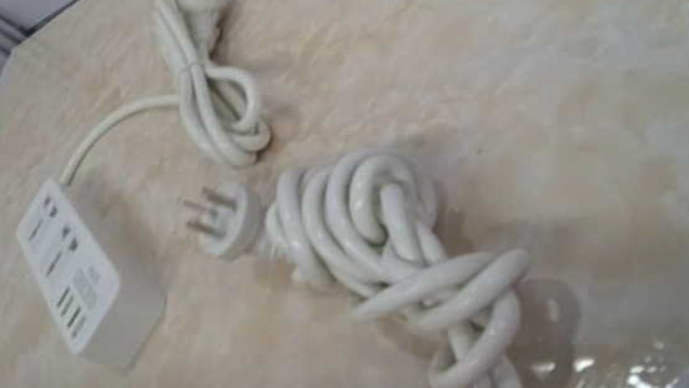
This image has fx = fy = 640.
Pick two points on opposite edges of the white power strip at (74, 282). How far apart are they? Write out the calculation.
True size ~ 5.5 cm
Endpoints: (47, 303), (125, 244)
Size in the image = sqrt((125 - 47)**2 + (303 - 244)**2) = 98 px
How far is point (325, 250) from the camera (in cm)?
21.5
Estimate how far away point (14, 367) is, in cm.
40.2
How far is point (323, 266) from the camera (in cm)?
22.4
